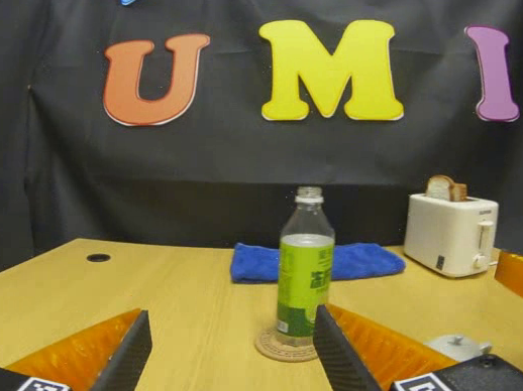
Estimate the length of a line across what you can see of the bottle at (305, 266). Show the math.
True size ≈ 5.4 cm
Edges: (279, 264), (331, 268)
Apparent size = sqrt((331 - 279)^2 + (268 - 264)^2) = 52 px
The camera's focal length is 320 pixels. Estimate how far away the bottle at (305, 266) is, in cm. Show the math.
Distance = focal length * true size / apparent size = 320 * 5.4 / 52 = 33.2 cm
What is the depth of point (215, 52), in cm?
74.8
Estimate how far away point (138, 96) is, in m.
0.769
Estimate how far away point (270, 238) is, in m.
0.731
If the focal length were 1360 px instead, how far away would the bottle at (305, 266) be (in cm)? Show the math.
Distance = focal length * true size / apparent size = 1360 * 5.4 / 52 = 141.2 cm
